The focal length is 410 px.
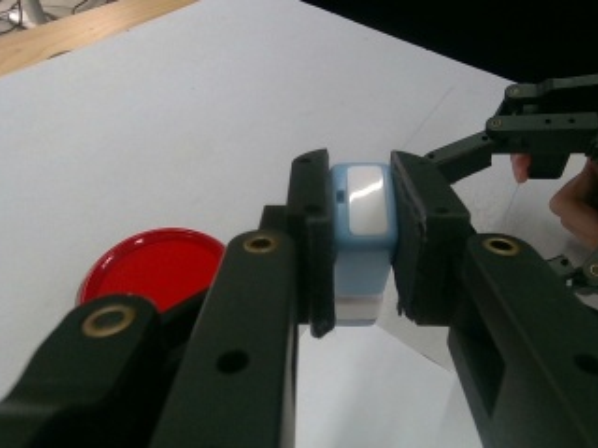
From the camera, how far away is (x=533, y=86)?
196 mm

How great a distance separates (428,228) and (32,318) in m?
0.21

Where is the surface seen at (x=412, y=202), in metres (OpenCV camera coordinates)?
(0.026, -0.005, 0.093)

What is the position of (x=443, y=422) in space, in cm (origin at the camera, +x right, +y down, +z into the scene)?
(6.9, 9.4, 18.6)

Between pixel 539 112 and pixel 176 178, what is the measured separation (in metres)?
0.22

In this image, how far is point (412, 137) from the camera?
333 millimetres

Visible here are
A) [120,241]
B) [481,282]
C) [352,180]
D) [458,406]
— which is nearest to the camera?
[481,282]

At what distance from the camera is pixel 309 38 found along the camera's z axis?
0.43 meters

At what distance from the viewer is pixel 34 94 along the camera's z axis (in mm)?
326

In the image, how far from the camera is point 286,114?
33.9 cm

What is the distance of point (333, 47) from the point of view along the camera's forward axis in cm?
42.3

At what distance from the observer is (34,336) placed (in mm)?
202

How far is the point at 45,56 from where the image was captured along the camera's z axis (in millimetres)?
396

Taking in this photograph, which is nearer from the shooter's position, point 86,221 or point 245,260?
point 245,260

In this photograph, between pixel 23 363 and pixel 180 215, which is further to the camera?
pixel 180 215

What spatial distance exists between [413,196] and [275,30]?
1.315ft

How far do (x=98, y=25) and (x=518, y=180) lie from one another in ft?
1.47
